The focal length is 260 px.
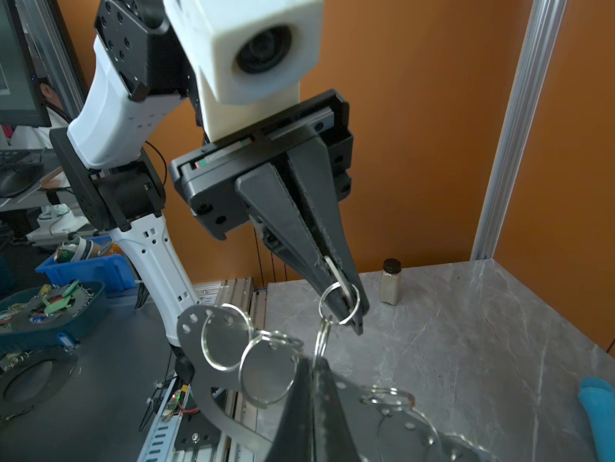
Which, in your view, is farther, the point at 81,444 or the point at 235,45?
the point at 81,444

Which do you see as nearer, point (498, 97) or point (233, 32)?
point (233, 32)

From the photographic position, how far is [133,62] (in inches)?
7.63

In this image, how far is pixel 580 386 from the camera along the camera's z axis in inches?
17.60

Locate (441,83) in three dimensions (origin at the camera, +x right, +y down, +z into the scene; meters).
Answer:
(0.321, -0.330, 0.603)

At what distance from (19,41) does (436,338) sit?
919mm

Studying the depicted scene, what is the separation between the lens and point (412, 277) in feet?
2.459

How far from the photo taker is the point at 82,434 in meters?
0.459

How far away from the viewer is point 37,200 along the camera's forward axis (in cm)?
57.1

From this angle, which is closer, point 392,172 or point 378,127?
point 378,127

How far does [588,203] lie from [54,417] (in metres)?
1.109

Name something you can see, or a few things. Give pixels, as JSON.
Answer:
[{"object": "ring", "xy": [321, 300]}, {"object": "keyring", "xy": [204, 345]}]

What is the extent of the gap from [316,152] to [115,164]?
33.0 centimetres

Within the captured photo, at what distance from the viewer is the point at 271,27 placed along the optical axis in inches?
2.62

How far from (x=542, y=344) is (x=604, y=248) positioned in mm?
217

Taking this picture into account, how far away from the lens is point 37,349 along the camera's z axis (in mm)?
605

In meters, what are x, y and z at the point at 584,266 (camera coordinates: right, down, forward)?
(0.593, 0.072, 0.545)

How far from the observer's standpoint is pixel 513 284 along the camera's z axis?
0.698 meters
